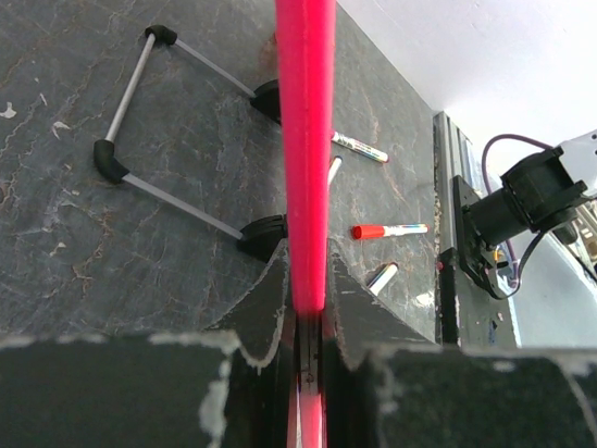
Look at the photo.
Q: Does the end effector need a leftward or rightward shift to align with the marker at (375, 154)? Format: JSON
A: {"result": "right"}
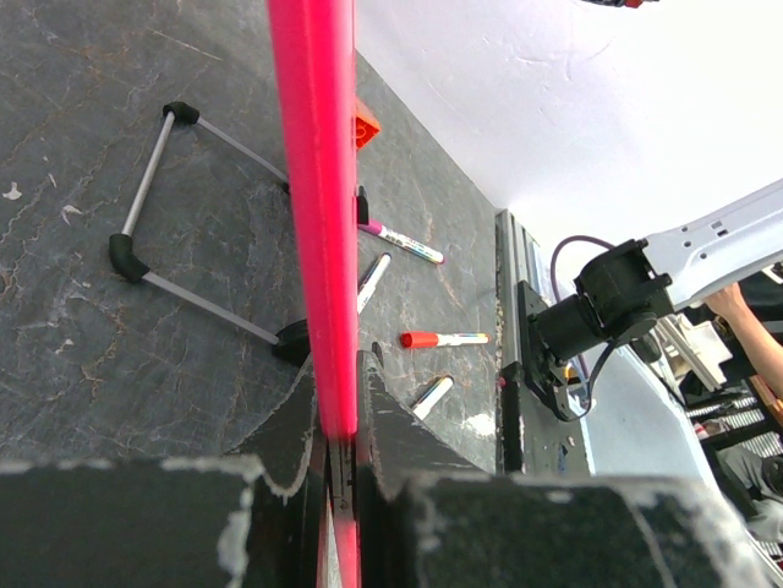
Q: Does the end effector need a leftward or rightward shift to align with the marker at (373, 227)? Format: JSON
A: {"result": "right"}
